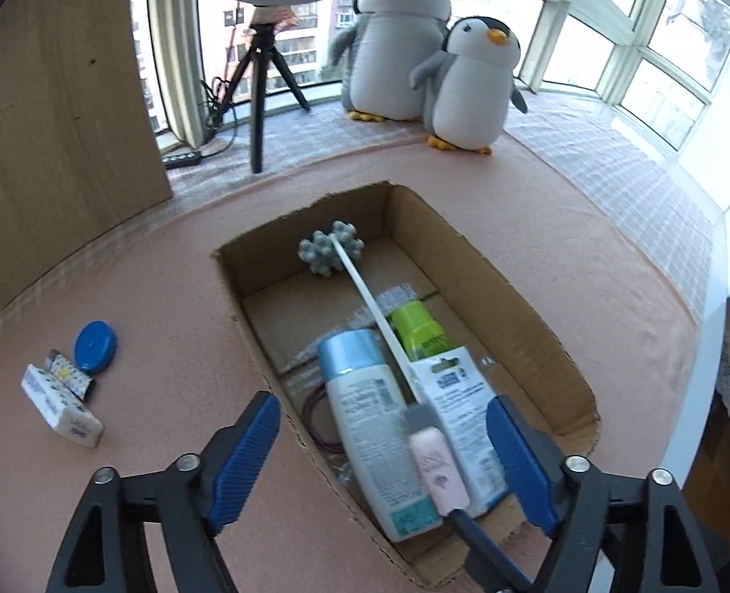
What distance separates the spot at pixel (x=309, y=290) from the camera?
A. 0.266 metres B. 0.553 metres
A
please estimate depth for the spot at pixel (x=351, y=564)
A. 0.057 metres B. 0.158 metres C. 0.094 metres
B
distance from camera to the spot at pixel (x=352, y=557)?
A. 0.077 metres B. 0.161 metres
B
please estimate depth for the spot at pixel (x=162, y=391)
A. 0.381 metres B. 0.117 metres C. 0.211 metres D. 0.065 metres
C
